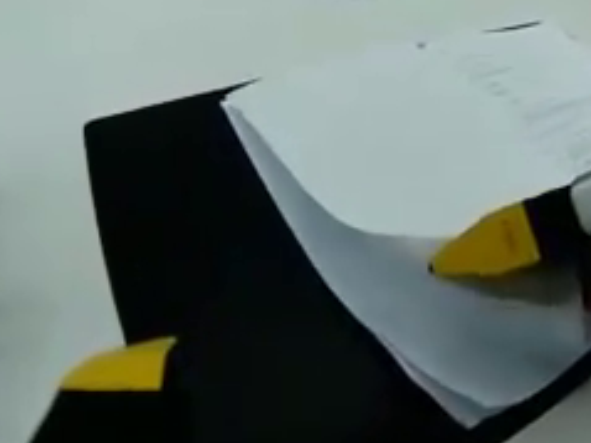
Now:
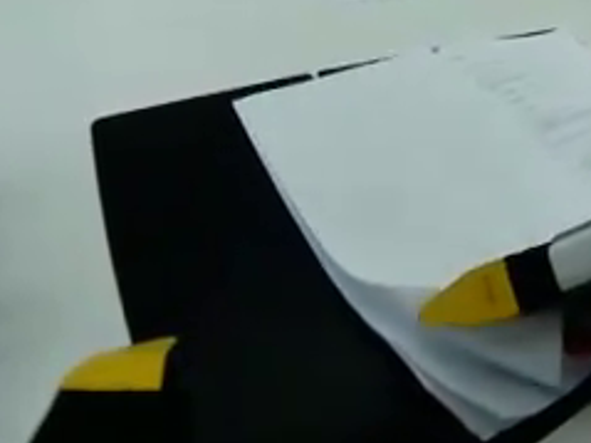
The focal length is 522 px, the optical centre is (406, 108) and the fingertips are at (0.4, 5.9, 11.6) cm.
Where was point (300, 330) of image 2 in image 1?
[290, 324]
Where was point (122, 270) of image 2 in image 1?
[115, 269]
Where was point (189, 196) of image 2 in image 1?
[180, 194]
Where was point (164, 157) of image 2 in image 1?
[155, 156]
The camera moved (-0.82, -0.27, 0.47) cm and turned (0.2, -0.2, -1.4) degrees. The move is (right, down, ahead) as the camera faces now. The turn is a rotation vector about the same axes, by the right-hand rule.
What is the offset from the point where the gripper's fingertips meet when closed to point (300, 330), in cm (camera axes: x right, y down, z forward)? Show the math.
Same point in image 1: (290, 324)
Lens distortion: too large to triangulate
Estimated depth ≈ 23.7 cm
Right of the camera ≈ -5.2 cm
Down from the camera ≈ 10.9 cm
From the fingertips = (right, down, depth) − fingertips = (-5.2, 10.9, 23.7) − (0.4, 5.9, 11.6) = (-5.6, 5.0, 12.1) cm
Is that point where the fingertips would close? no
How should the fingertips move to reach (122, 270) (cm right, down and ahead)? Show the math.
Same point in image 1: (115, 269)
Lens distortion: too large to triangulate
Estimated depth ≈ 24.4 cm
Right of the camera ≈ -15.4 cm
Down from the camera ≈ 8.8 cm
From the fingertips = (right, down, depth) − fingertips = (-15.4, 8.8, 24.4) − (0.4, 5.9, 11.6) = (-15.8, 2.9, 12.8) cm
Is that point where the fingertips would close? no
